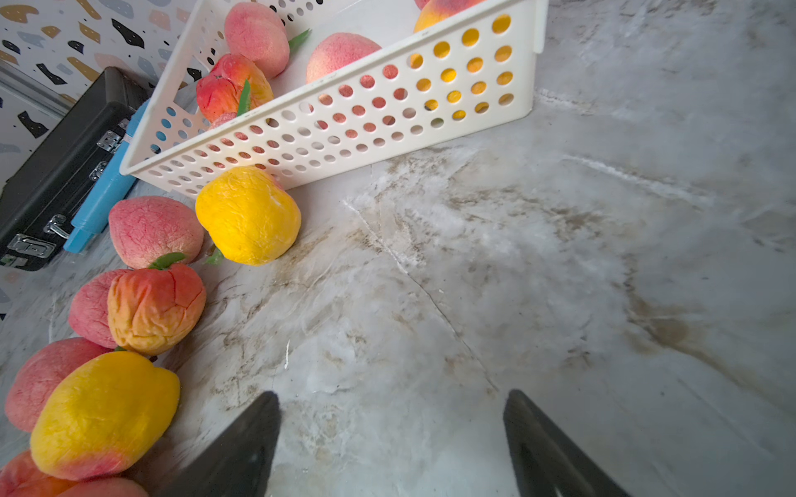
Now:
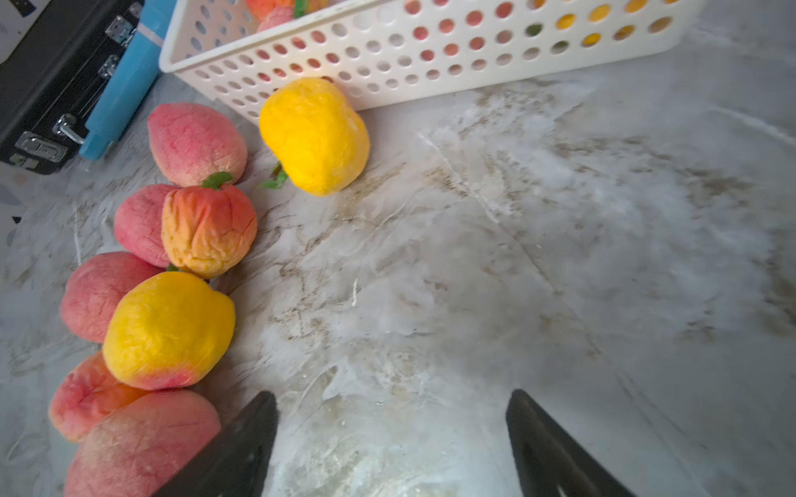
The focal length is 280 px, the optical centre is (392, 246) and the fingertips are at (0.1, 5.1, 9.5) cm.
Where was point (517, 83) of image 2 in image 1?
[418, 152]
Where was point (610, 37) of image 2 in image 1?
[473, 112]
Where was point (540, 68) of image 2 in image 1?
[429, 139]
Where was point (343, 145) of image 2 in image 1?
[265, 220]
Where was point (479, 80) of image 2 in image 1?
[385, 153]
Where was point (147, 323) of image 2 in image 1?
[75, 406]
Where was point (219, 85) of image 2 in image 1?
[172, 179]
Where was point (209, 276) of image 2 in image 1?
[155, 353]
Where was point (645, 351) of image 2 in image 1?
[535, 383]
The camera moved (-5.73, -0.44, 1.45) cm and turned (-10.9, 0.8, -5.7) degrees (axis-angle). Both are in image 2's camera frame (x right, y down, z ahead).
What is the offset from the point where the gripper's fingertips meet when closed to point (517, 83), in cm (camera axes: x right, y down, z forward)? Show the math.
In image 1: (418, 152)
Lens distortion: small
Without the rotation = (418, 152) rotated by (10.9, -0.8, 5.7) degrees = (429, 91)
Disparity in x = 429 − 517 = -88 px
Pixels from centre = 429 − 392 = 37 px
Depth = (focal length × move right − pixels from centre × move ahead) / disparity = (280 × (-5.73) − 37 × 1.45) / (-88) = (-1604.4 − 53.65) / (-88) = -1658.05 / (-88) = 18.8 cm
Right of the camera ≈ 8.4 cm
Down from the camera ≈ -10.3 cm
From the fingertips = (right, down, depth) − fingertips = (8.4, -10.3, 18.8) − (0.1, 5.1, 9.5) = (8.3, -15.4, 9.3) cm
Between the fingers? no
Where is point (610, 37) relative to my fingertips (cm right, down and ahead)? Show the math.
In image 1: (473, 112)
Lens distortion: small
Without the rotation = (473, 112) rotated by (10.9, -0.8, 5.7) degrees = (495, 50)
Disparity in x = 495 − 610 = -115 px
Pixels from centre = 495 − 392 = 103 px
Depth = (focal length × move right − pixels from centre × move ahead) / disparity = (280 × (-5.73) − 103 × 1.45) / (-115) = (-1604.4 − 149.35) / (-115) = -1753.75 / (-115) = 15.2 cm
Right of the camera ≈ 11.9 cm
Down from the camera ≈ -10.6 cm
From the fingertips = (right, down, depth) − fingertips = (11.9, -10.6, 15.2) − (0.1, 5.1, 9.5) = (11.8, -15.7, 5.7) cm
Between the fingers? no
